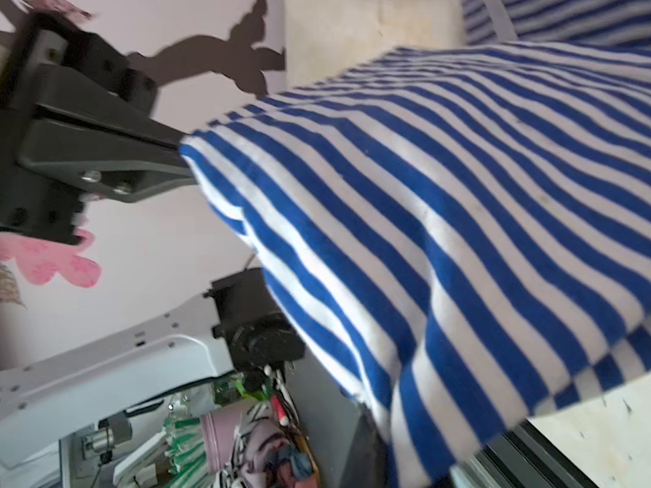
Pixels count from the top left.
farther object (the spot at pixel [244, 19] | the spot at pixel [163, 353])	The spot at pixel [244, 19].
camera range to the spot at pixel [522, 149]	11.5 cm.
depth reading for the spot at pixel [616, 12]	15.5 cm.
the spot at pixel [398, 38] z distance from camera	33.6 cm.
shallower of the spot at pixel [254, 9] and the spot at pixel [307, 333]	The spot at pixel [307, 333].
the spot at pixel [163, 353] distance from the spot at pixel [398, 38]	34.1 cm.
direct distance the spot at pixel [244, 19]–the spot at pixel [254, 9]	2.3 cm.
